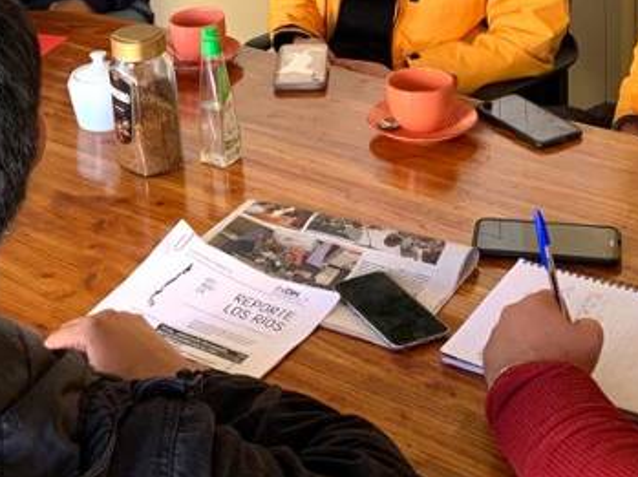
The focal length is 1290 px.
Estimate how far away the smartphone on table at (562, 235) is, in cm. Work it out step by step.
Edges: (472, 236), (622, 248)
Real size ≈ 16.8 cm
Size in pixels = √((622 − 472)² + (248 − 236)²) = 150 px
Depth = focal length × real size ÷ size in pixels = 1290 × 16.8 ÷ 150 = 144.5 cm
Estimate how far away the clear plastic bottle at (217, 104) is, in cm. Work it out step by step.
Edges: (214, 26), (217, 167)
Real size ≈ 19.0 cm
Size in pixels = √((217 − 214)² + (167 − 26)²) = 141 px
Depth = focal length × real size ÷ size in pixels = 1290 × 19.0 ÷ 141 = 173.8 cm
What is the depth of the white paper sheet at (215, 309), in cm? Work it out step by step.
Edges: (93, 311), (337, 298)
Real size ≈ 26.4 cm
Size in pixels = √((337 − 93)² + (311 − 298)²) = 244 px
Depth = focal length × real size ÷ size in pixels = 1290 × 26.4 ÷ 244 = 139.6 cm
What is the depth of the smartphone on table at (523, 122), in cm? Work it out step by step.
Edges: (483, 100), (569, 144)
Real size ≈ 13.0 cm
Size in pixels = √((569 − 483)² + (144 − 100)²) = 97 px
Depth = focal length × real size ÷ size in pixels = 1290 × 13.0 ÷ 97 = 172.9 cm
